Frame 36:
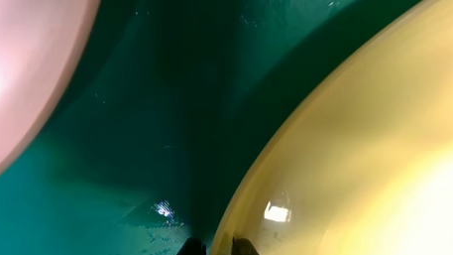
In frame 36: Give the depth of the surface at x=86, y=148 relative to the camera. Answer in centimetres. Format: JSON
{"value_cm": 8.6}

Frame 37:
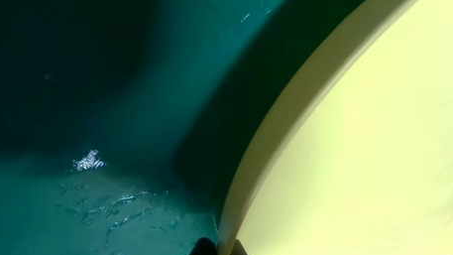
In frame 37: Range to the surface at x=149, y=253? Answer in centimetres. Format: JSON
{"value_cm": 10.7}

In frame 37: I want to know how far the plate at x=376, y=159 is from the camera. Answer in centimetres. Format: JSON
{"value_cm": 10.9}

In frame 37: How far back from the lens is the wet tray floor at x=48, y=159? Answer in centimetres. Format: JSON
{"value_cm": 7.8}

